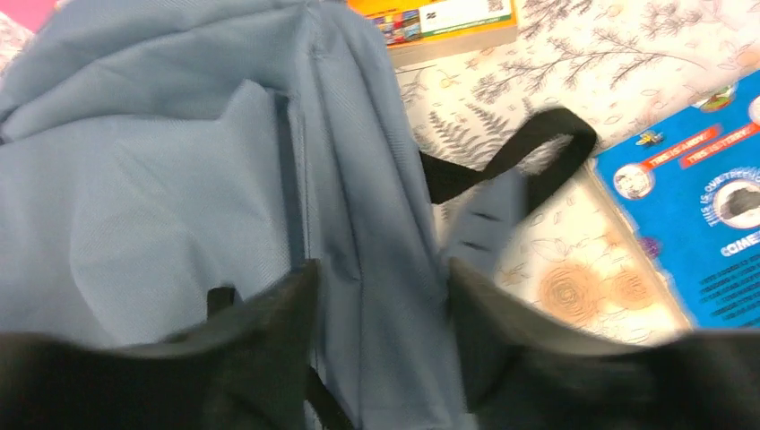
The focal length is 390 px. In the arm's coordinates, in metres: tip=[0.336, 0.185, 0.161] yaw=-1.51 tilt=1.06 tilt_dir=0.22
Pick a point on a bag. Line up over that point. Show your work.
Bag: at (214, 166)
Where the gripper would land: (386, 267)
Error right in the picture ≈ -0.069 m
Error up in the picture ≈ 0.042 m
Picture right, in the arm's axes = (cos(yaw), sin(yaw)) = (cos(-1.51), sin(-1.51)) = (0.061, -0.998)
Picture up, in the arm's axes = (-sin(yaw), cos(yaw)) = (0.998, 0.061)
Move = error right × picture right + error up × picture up = -0.069 × (0.061, -0.998) + 0.042 × (0.998, 0.061) = (0.038, 0.071) m
Goal = tip + move = (0.336, 0.185) + (0.038, 0.071) = (0.374, 0.256) m
Distance to move = √(0.038² + 0.071²) = 0.081 m
Lined up already (within 0.02 m)? 0.081 ≥ 0.02, so no
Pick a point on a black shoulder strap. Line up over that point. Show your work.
Black shoulder strap: at (552, 123)
Where the gripper would land: (386, 267)
Error right in the picture ≈ 0.088 m
Error up in the picture ≈ 0.108 m
Picture right, in the arm's axes = (cos(yaw), sin(yaw)) = (cos(-1.51), sin(-1.51)) = (0.061, -0.998)
Picture up, in the arm's axes = (-sin(yaw), cos(yaw)) = (0.998, 0.061)
Move = error right × picture right + error up × picture up = 0.088 × (0.061, -0.998) + 0.108 × (0.998, 0.061) = (0.113, -0.081) m
Goal = tip + move = (0.336, 0.185) + (0.113, -0.081) = (0.449, 0.104) m
Distance to move = √(0.113² + (-0.081)²) = 0.139 m
Lined up already (within 0.02 m)? 0.139 ≥ 0.02, so no
